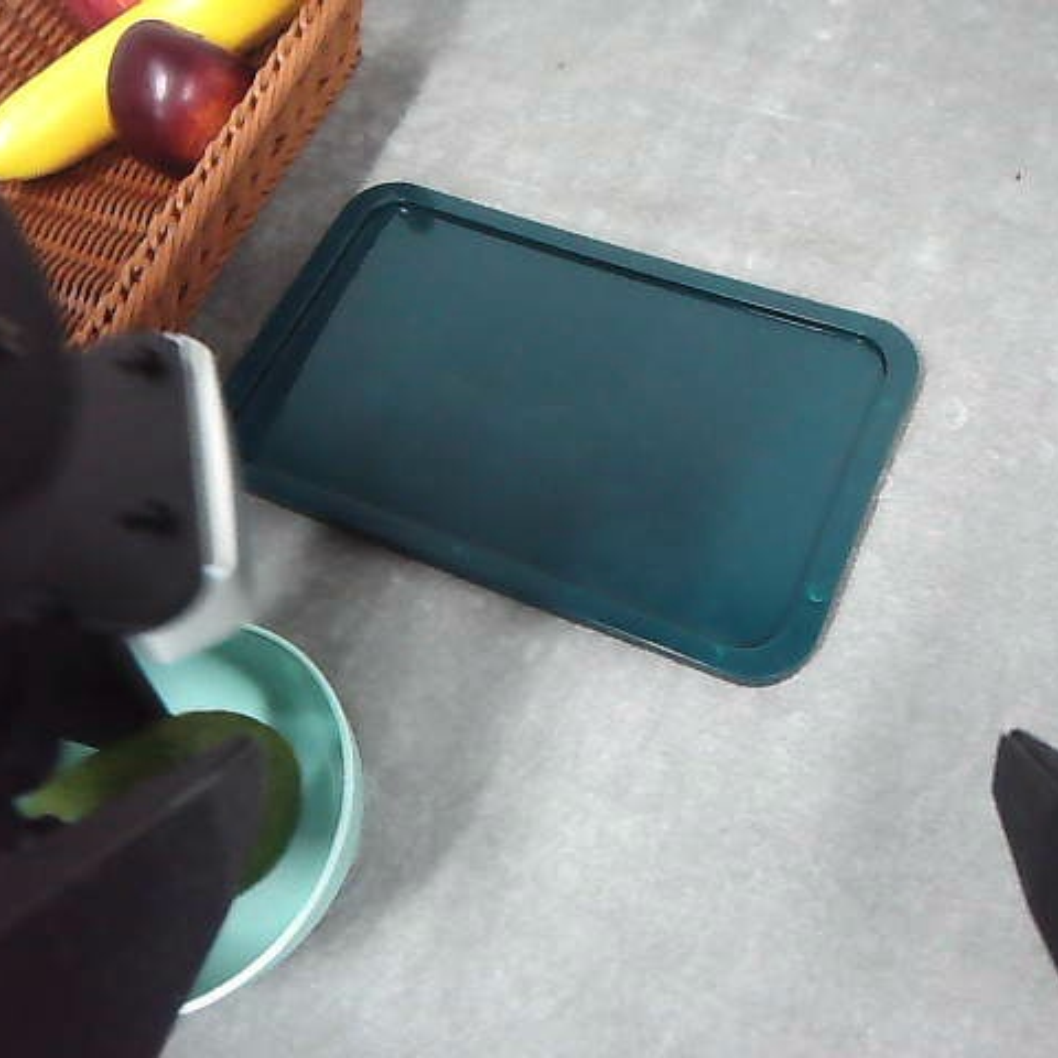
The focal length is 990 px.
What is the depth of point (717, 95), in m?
0.483
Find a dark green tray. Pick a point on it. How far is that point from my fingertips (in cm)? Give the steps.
Where the fingertips would meet: pixel (636, 764), depth ≈ 12.3 cm
Dark green tray: pixel (565, 417), depth ≈ 41.1 cm
Ahead = object depth - fingertip depth = 41.1 - 12.3 = 28.8 cm
Right of the fingertips ≈ -2.7 cm
Down from the fingertips ≈ -7.5 cm
Distance = √(ahead² + right² + down²) = √(28.8² + (-2.7)² + (-7.5)²) = 29.9 cm
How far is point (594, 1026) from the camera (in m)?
0.318
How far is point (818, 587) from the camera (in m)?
0.365
